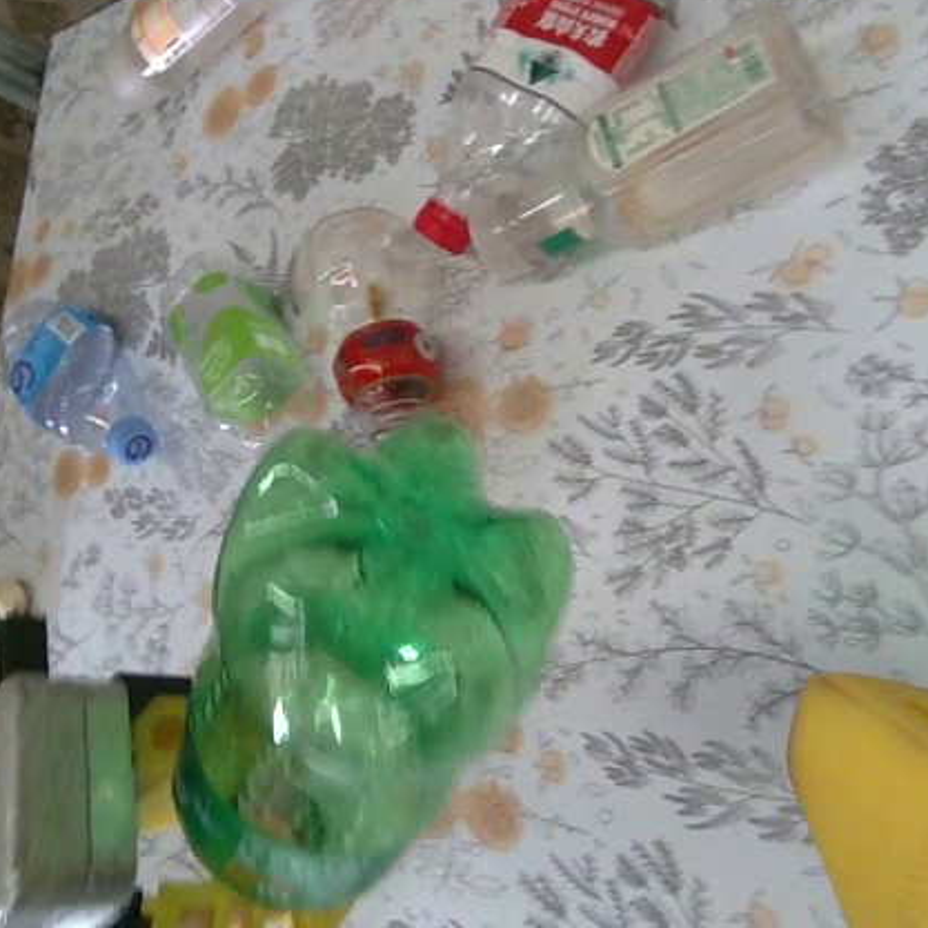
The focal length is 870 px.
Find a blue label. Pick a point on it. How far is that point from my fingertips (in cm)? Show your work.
Where the fingertips would meet: pixel (362, 724), depth ≈ 9.3 cm
Blue label: pixel (56, 337), depth ≈ 65.9 cm
Forward = object depth − fingertip depth = 65.9 − 9.3 = 56.6 cm
Right of the fingertips ≈ -22.5 cm
Down from the fingertips ≈ -7.8 cm
Distance = √(forward² + right² + down²) = √(56.6² + (-22.5)² + (-7.8)²) = 61.4 cm
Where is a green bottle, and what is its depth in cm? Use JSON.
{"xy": [386, 606], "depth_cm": 13.8}
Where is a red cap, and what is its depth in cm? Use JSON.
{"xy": [441, 225], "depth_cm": 45.5}
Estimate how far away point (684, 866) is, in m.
0.356
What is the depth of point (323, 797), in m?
0.163
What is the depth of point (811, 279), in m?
0.370
